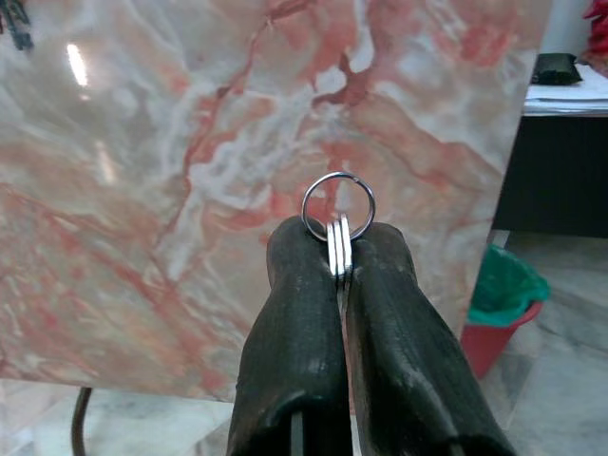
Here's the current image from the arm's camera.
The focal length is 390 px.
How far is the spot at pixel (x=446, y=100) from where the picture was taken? 33.4 centimeters
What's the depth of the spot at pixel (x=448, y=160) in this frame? 36.3 centimeters
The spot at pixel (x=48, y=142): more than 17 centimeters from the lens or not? Yes
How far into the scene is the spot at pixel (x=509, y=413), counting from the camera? 86.7 centimeters
